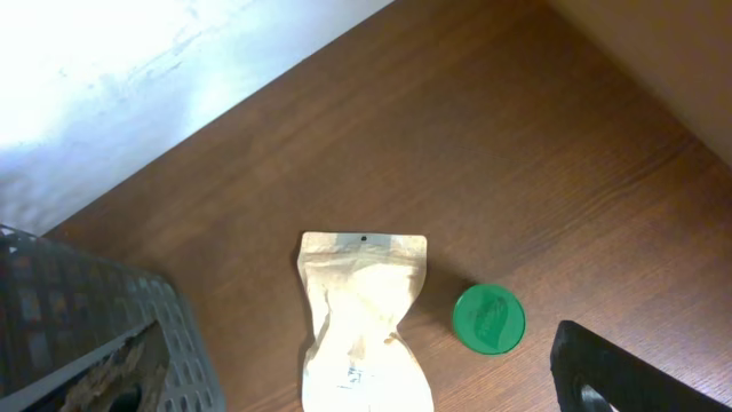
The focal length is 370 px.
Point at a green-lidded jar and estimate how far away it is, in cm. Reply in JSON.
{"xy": [488, 318], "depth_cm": 34.6}
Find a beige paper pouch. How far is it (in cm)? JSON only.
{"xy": [361, 268], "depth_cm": 43.1}
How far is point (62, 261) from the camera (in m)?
0.315
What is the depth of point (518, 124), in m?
0.480
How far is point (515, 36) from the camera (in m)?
0.517
